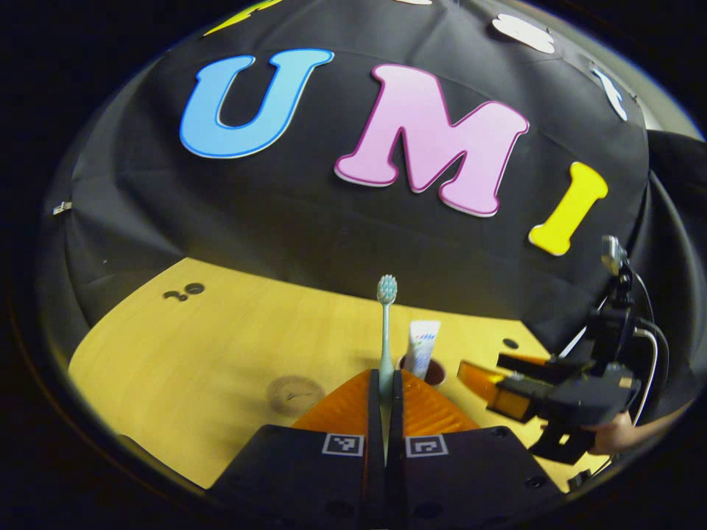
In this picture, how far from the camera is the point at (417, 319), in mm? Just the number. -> 568
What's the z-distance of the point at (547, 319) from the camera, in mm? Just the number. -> 597
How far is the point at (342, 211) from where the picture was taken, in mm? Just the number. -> 466
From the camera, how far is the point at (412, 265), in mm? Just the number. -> 529
